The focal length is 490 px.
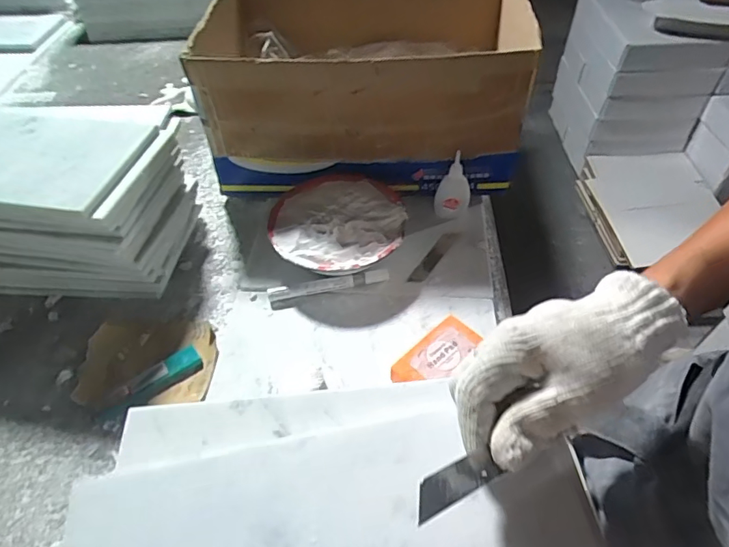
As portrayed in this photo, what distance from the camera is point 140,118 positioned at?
2.943 feet

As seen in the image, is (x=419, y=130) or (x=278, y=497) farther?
(x=419, y=130)

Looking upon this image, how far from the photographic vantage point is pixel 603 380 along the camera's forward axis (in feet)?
0.84

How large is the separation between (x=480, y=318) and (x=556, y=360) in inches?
11.26

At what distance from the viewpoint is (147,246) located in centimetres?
55.8

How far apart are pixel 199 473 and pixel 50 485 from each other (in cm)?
25.2

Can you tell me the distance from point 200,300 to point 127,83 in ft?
2.24

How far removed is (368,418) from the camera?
33.8 centimetres

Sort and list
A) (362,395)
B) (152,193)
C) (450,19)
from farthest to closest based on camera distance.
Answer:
(450,19) > (152,193) > (362,395)

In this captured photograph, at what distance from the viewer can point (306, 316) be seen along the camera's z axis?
560 mm

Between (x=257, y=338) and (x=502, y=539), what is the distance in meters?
0.34

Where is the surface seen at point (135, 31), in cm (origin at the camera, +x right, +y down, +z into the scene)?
(-59.1, -62.3, 126.1)

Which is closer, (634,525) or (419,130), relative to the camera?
(634,525)

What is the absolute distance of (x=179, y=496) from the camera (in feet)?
1.01

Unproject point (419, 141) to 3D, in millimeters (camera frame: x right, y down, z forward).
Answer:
(68, -164, 607)

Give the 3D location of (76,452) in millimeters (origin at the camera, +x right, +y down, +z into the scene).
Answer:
(-284, 177, 483)

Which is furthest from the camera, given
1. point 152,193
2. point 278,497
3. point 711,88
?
point 711,88

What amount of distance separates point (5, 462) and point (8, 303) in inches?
8.92

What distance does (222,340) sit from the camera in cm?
55.1

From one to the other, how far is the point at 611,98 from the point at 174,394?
1.54 metres

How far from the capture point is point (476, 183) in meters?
0.66

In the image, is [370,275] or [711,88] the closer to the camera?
[370,275]

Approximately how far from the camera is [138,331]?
0.56 metres
